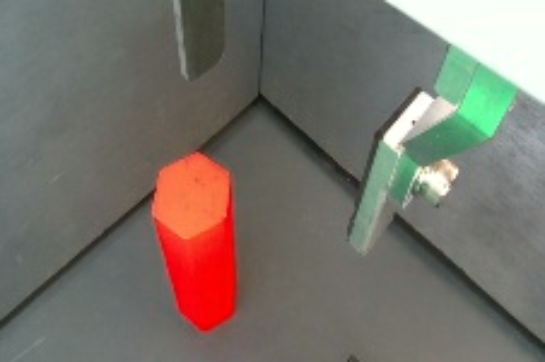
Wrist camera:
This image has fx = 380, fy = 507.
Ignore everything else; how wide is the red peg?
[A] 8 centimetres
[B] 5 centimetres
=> B
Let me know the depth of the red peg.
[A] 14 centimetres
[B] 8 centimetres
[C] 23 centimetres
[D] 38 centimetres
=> C
